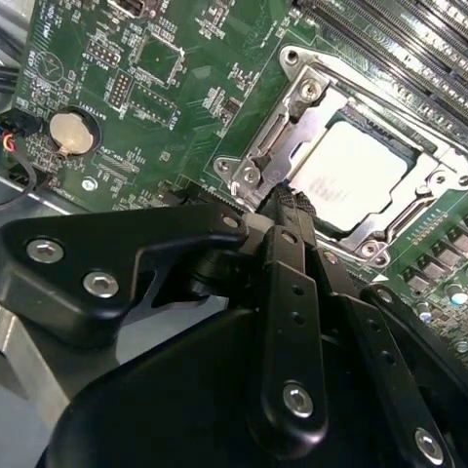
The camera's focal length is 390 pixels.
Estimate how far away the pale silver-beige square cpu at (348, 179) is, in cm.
17.3
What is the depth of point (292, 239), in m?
0.122
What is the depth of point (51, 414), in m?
0.063
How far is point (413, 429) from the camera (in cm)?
6.7
